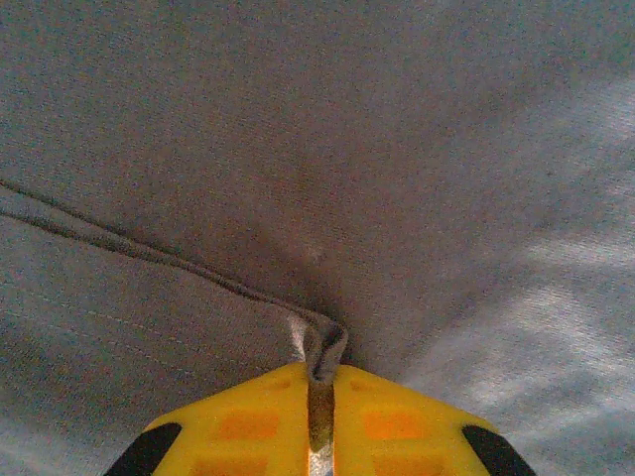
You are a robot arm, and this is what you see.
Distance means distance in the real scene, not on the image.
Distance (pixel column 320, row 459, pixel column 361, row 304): 1.4in.
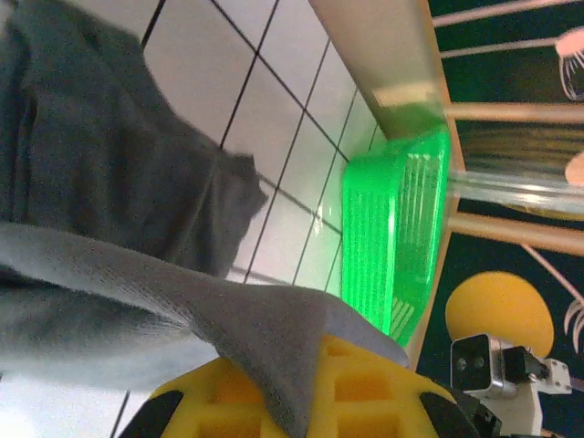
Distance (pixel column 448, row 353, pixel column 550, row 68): 20.6in.
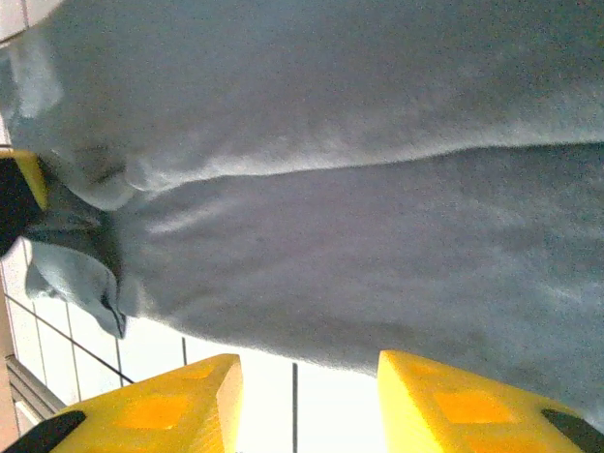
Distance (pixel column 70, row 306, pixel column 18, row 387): 11.4in.
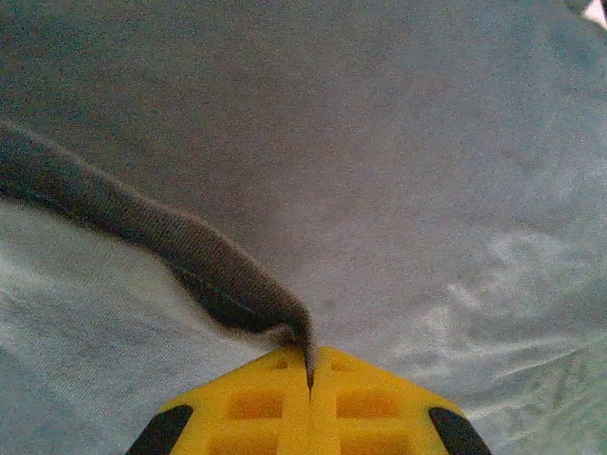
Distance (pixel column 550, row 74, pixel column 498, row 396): 7.5in.
